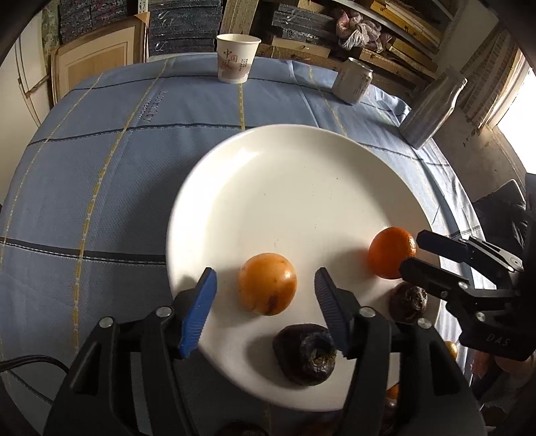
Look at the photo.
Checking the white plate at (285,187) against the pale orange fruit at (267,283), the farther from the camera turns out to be the white plate.
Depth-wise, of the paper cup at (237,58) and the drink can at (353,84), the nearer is the paper cup.
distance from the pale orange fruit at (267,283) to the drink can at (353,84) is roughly 384 millimetres
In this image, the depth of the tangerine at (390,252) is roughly 147 millimetres.
